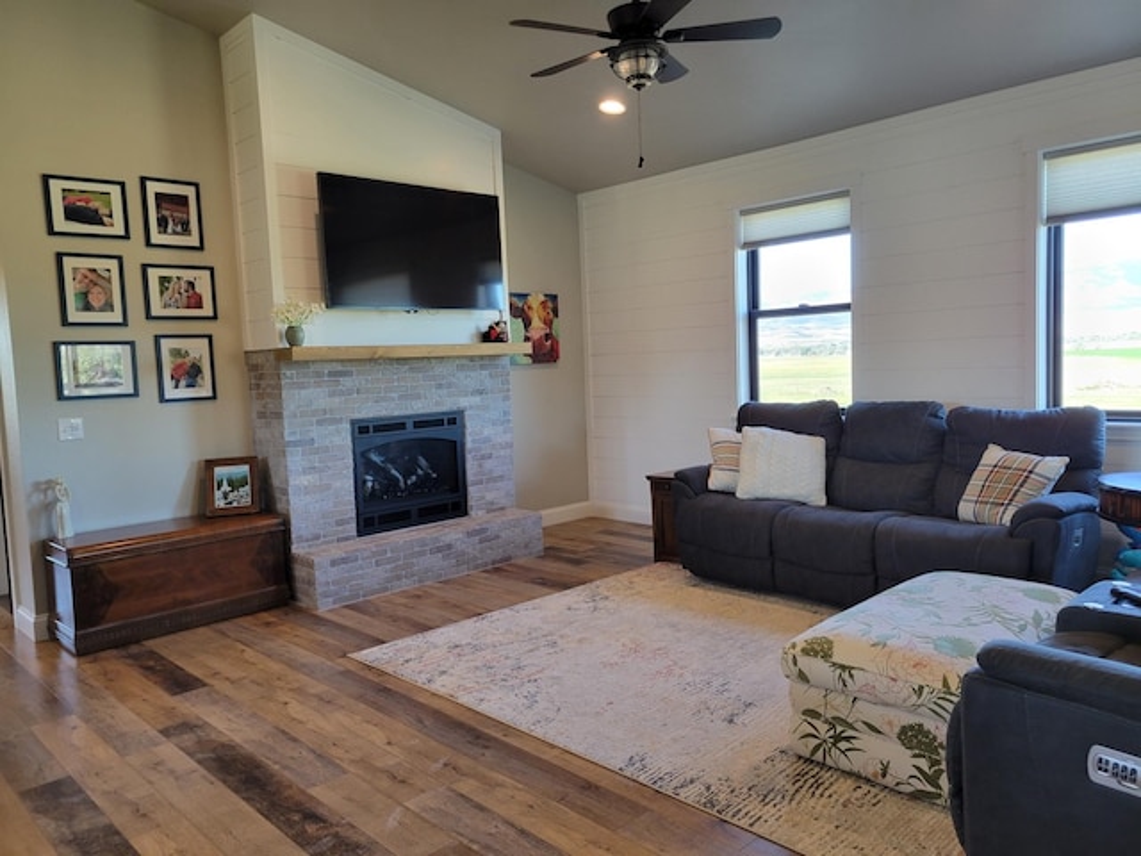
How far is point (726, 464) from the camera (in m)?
4.840
